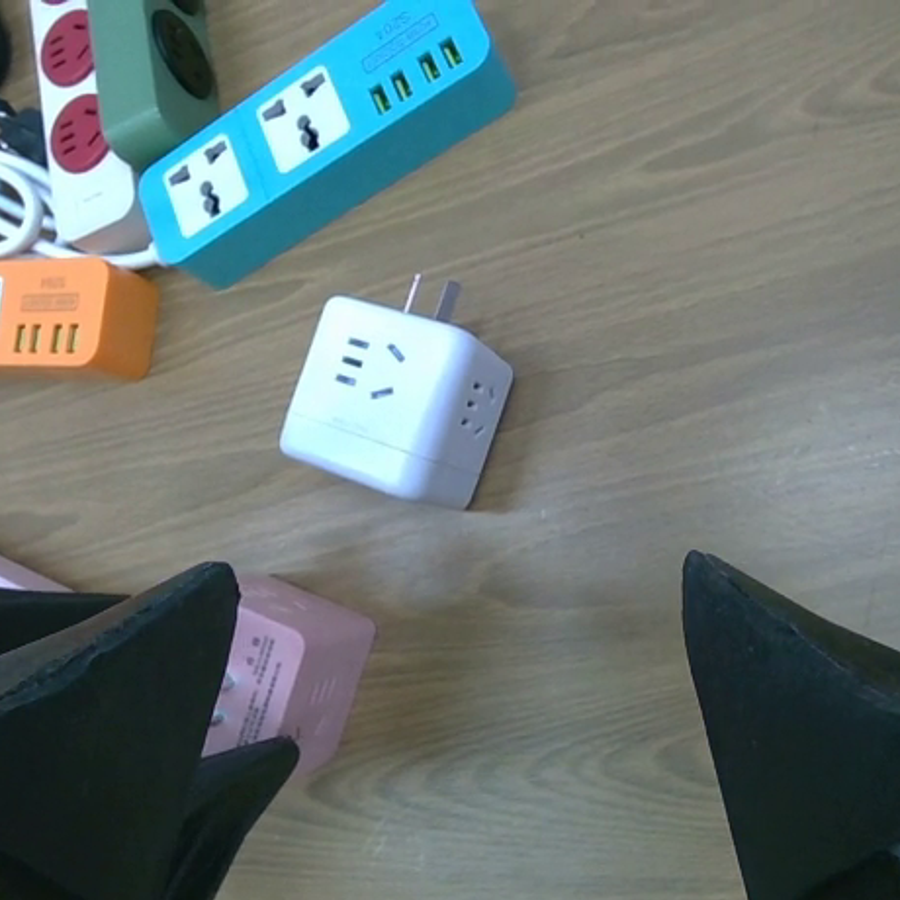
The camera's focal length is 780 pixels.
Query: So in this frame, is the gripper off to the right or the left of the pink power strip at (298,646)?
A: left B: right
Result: B
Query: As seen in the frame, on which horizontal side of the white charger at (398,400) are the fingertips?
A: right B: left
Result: A
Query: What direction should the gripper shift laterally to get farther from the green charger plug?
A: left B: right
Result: B
